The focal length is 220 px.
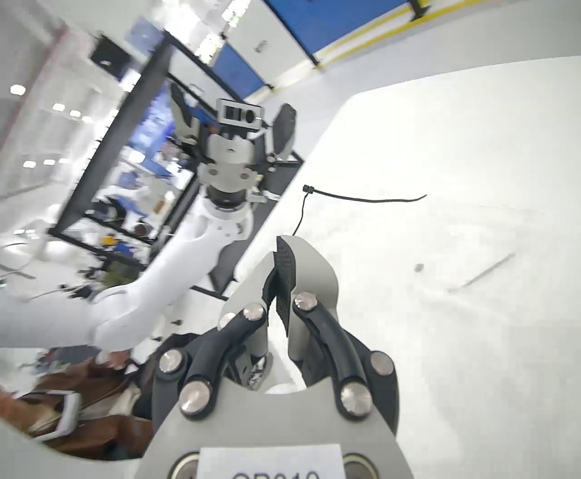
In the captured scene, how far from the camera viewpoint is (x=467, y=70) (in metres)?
0.334

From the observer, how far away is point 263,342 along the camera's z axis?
0.082 metres

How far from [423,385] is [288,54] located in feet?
11.621

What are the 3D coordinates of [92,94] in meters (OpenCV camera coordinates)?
(-3.332, -2.548, 3.561)

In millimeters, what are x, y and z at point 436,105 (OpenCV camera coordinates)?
(272, -232, 356)

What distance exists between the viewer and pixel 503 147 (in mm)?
250

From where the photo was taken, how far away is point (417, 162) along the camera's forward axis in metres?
0.340

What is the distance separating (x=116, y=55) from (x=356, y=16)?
320.1 cm

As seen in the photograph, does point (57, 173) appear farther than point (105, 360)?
Yes

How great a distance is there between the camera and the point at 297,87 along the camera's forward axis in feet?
9.337

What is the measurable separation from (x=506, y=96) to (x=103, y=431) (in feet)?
4.551

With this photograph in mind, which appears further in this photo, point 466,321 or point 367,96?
point 367,96

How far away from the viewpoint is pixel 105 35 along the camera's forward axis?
268.9 centimetres

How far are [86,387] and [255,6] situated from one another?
3.600m

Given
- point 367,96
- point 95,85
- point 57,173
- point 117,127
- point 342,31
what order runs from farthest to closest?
point 57,173
point 95,85
point 342,31
point 117,127
point 367,96

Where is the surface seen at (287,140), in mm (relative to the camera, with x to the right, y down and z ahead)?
(5, -107, 239)

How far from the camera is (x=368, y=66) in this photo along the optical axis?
1.789 meters

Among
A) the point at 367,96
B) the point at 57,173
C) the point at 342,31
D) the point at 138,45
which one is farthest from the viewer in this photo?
the point at 57,173

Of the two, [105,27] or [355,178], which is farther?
[105,27]

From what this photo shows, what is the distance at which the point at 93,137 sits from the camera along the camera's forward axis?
3.951m

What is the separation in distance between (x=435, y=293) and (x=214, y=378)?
27.3 cm

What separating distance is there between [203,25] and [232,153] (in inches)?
202.77

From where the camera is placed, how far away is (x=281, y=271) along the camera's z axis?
0.341 ft
